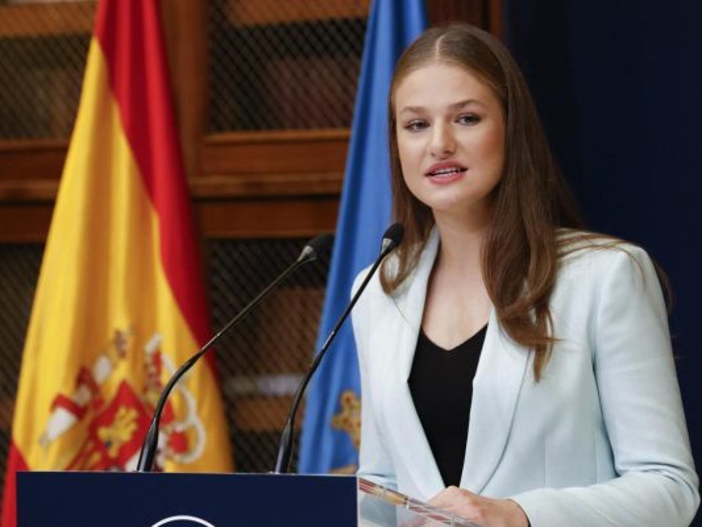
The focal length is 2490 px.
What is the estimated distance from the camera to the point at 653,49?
5.08m

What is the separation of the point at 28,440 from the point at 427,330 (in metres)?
1.97

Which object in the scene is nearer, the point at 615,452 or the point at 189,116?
the point at 615,452

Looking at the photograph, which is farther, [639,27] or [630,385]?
[639,27]

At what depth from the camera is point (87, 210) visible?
5.72 m

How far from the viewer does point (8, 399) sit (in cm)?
644

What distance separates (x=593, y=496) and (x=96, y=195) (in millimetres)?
2703

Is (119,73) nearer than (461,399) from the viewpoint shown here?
No

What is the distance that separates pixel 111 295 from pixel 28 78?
3.04 ft

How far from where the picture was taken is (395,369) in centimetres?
375

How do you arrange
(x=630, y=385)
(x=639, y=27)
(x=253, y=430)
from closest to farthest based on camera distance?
(x=630, y=385) → (x=639, y=27) → (x=253, y=430)

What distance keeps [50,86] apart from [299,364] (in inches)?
39.7

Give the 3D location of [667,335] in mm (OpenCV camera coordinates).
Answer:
(451, 102, 3552)

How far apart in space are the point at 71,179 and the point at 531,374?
2.42 meters

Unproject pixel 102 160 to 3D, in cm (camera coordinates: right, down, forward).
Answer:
(-58, -24, 580)

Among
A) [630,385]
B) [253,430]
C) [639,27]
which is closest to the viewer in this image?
[630,385]

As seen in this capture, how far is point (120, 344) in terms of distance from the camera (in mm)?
5694

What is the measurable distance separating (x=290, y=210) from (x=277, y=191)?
0.20ft

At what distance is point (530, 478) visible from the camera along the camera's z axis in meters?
3.54

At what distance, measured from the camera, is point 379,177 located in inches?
213

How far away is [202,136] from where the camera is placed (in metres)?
6.23

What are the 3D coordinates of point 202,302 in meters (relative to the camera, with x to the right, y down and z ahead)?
(-0.34, 0.09, 5.74)

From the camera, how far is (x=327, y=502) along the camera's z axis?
245 cm
